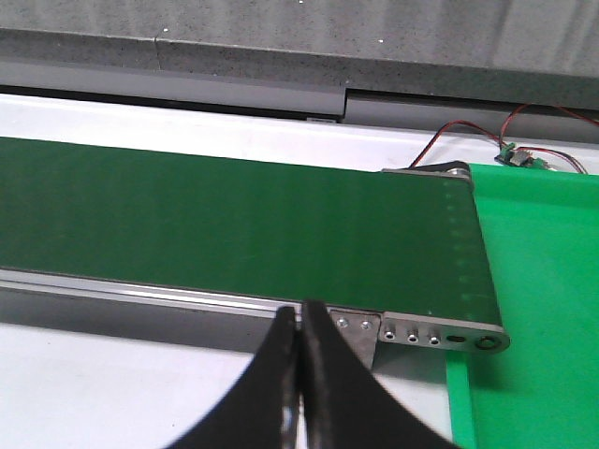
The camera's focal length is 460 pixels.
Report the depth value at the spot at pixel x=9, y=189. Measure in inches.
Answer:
14.5
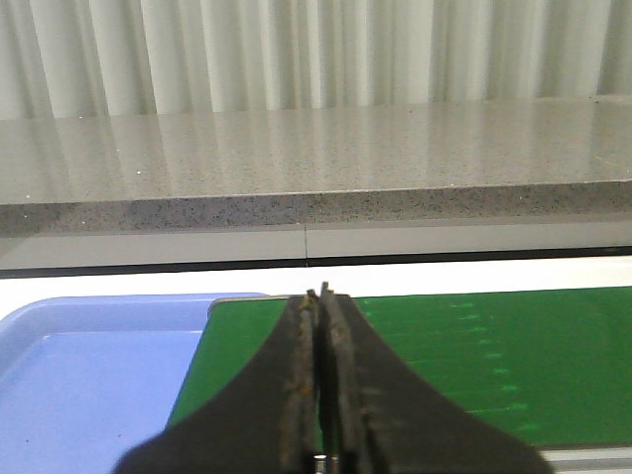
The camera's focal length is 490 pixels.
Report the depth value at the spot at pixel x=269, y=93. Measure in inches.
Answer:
38.6
